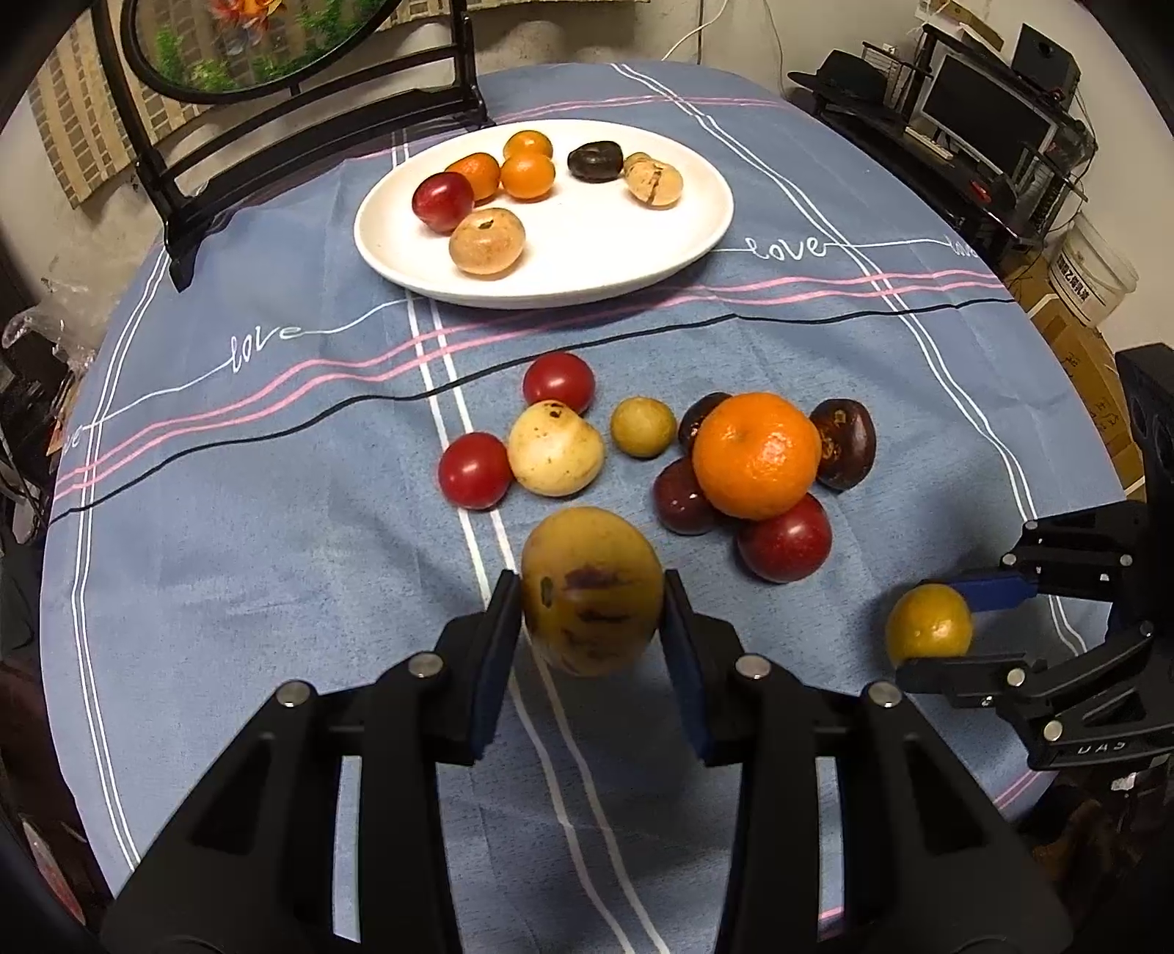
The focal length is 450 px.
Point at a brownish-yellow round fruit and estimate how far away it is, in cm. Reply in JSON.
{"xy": [593, 577], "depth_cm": 10.0}
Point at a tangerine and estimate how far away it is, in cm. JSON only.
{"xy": [756, 448], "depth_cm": 13.8}
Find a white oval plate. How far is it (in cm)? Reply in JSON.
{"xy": [593, 243], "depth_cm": 26.2}
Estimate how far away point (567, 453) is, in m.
0.171
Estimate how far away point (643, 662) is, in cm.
16.1
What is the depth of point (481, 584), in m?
0.176
